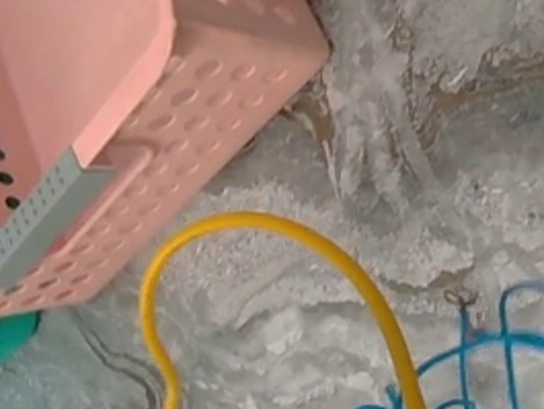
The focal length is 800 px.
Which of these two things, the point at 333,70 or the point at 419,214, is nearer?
the point at 419,214

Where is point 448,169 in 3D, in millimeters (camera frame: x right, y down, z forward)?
(60, -12, 267)

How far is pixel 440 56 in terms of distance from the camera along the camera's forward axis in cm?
27.0

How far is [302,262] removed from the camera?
1.038 feet

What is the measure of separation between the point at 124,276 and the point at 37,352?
0.290 ft

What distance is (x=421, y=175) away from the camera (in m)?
0.275

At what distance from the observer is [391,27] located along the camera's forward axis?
11.19 inches

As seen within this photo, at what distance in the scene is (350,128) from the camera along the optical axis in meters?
0.299

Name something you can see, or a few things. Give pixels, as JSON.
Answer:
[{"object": "glossy yellow cable", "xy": [255, 222]}]

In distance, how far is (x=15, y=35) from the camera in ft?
1.524

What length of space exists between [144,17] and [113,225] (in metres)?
0.102

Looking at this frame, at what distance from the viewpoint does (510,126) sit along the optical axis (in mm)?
250

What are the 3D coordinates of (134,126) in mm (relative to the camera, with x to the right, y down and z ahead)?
(-44, -26, 277)

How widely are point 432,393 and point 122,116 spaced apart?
13.7 cm

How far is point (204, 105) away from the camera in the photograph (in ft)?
0.948

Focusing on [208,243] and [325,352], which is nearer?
[325,352]

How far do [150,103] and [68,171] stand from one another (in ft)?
0.118

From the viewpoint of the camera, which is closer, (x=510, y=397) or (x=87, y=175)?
(x=510, y=397)
